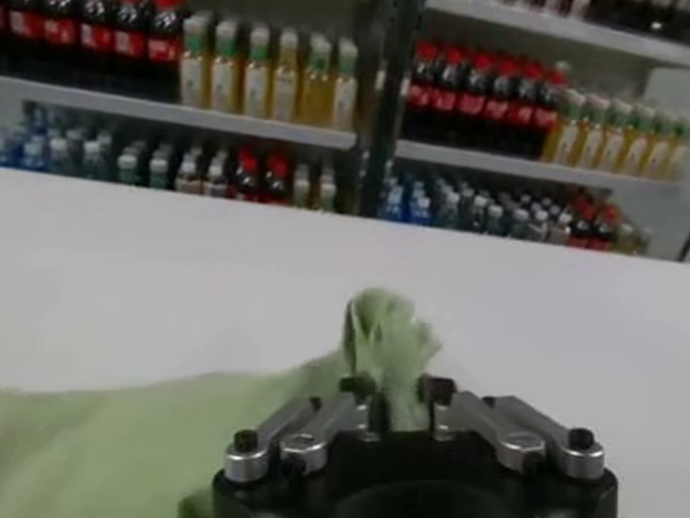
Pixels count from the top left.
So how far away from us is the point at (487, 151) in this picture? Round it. 1.4 m.
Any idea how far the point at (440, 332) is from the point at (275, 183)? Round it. 1.0 m.
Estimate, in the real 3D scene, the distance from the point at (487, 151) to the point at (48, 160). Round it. 1.1 m.
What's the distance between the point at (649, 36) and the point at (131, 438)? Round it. 1.5 m.
